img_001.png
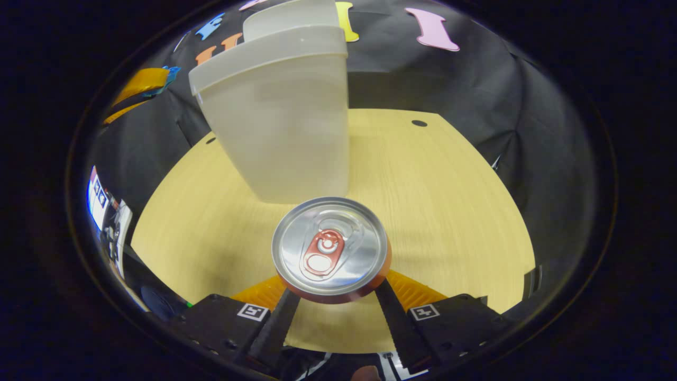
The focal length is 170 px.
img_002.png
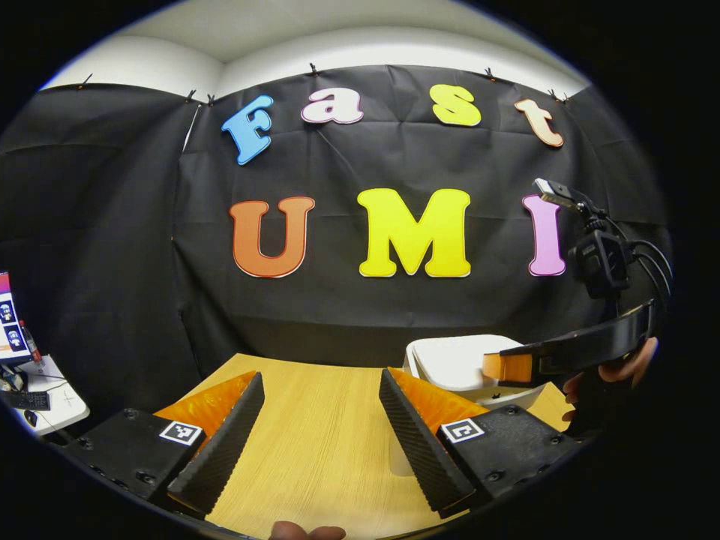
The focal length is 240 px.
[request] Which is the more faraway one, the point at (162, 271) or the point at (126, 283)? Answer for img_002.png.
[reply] The point at (162, 271)
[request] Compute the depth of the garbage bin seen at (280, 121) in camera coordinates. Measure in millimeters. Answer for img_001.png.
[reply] 162 millimetres
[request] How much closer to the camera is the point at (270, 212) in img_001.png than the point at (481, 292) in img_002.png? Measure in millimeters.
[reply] 431 millimetres
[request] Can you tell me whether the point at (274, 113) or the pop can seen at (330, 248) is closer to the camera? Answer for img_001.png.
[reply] The pop can seen at (330, 248)
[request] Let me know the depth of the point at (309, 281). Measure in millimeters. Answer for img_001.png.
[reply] 82 millimetres
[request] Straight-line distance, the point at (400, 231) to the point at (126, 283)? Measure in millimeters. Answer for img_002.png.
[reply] 876 millimetres
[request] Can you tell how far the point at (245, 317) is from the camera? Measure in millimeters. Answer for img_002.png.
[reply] 730 millimetres
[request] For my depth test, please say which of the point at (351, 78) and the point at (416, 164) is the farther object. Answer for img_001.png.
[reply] The point at (351, 78)
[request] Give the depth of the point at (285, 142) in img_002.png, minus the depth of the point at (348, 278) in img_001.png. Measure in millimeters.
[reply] 598 millimetres
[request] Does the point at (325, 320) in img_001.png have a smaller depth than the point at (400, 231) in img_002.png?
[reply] Yes
